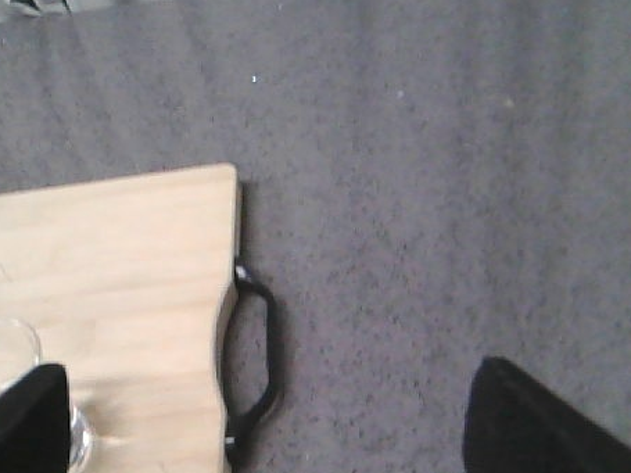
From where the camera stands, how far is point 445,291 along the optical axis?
337 millimetres

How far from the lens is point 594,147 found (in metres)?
0.403

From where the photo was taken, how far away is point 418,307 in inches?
13.06

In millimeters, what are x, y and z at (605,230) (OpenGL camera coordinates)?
(146, 3, -353)

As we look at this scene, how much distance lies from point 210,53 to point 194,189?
21.3cm

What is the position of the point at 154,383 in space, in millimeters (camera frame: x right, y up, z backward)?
(-70, -64, -295)

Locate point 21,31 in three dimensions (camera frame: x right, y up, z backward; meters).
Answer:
(-0.290, 0.202, -0.655)

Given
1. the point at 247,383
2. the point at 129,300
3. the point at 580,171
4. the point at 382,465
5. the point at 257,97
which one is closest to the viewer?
the point at 382,465

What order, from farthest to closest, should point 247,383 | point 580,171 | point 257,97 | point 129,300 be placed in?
1. point 257,97
2. point 580,171
3. point 129,300
4. point 247,383

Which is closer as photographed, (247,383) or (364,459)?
(364,459)

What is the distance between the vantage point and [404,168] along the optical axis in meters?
0.413

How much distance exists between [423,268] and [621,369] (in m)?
0.100

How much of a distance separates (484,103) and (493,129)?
3.0 centimetres

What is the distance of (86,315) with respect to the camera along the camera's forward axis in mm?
330

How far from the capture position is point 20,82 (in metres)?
0.572

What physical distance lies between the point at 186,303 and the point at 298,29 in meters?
0.326

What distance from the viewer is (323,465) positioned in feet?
0.911

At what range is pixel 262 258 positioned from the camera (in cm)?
37.1

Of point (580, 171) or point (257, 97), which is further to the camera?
point (257, 97)

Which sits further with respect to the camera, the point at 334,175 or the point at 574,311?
the point at 334,175

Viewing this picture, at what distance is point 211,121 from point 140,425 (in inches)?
10.16

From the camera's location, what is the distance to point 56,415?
100mm

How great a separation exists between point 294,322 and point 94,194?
156 millimetres
